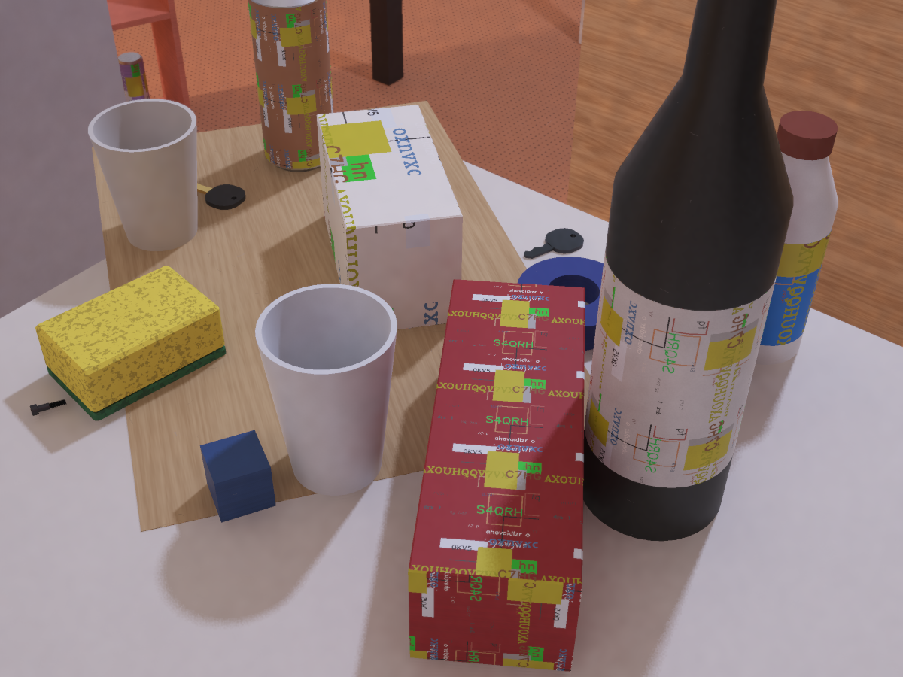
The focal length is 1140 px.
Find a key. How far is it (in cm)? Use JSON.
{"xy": [223, 195], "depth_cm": 81.0}
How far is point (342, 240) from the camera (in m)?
0.681
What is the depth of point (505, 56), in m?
2.712
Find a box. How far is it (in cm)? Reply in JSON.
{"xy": [390, 210], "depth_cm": 66.1}
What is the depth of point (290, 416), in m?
0.561
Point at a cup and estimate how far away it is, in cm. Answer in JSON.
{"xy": [153, 174], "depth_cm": 71.7}
